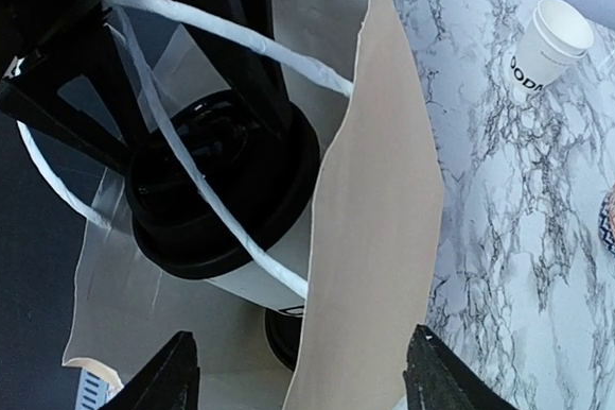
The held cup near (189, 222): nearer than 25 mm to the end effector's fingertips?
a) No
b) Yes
a)
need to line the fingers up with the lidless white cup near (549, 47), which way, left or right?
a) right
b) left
a)
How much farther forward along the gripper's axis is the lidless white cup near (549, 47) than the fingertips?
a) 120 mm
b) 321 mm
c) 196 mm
b)
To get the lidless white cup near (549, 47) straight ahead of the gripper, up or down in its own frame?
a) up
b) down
a)
